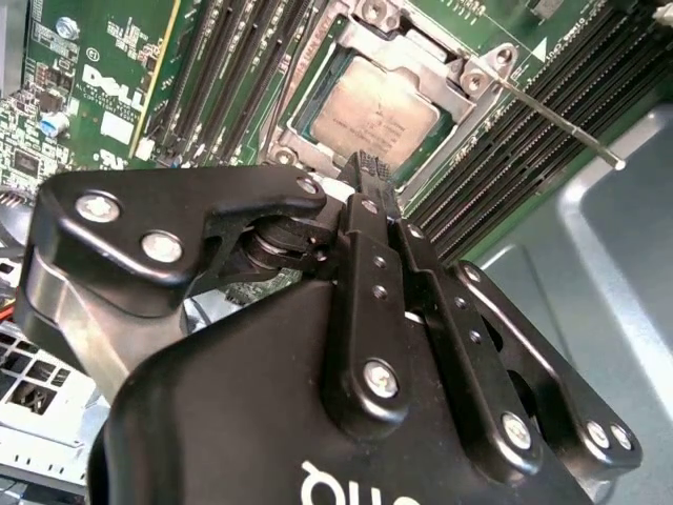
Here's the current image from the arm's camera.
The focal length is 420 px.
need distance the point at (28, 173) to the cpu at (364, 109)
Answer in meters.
0.175 m

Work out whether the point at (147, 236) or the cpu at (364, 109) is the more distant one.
the cpu at (364, 109)

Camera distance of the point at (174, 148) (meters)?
0.183 m

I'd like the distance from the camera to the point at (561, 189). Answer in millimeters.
194 mm

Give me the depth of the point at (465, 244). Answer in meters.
0.217 m

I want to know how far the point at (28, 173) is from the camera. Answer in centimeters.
21.2 cm

